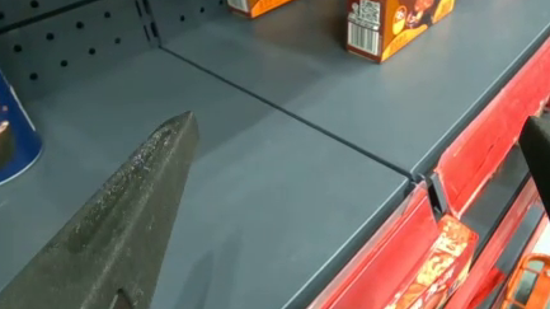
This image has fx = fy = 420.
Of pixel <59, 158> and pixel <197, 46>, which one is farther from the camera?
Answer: pixel <197, 46>
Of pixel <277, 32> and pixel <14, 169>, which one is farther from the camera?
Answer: pixel <277, 32>
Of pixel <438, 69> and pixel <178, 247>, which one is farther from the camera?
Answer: pixel <438, 69>
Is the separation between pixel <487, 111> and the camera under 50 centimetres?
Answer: yep
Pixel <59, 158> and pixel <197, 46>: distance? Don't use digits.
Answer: sixteen centimetres
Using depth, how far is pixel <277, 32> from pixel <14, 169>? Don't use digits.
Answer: twenty-three centimetres
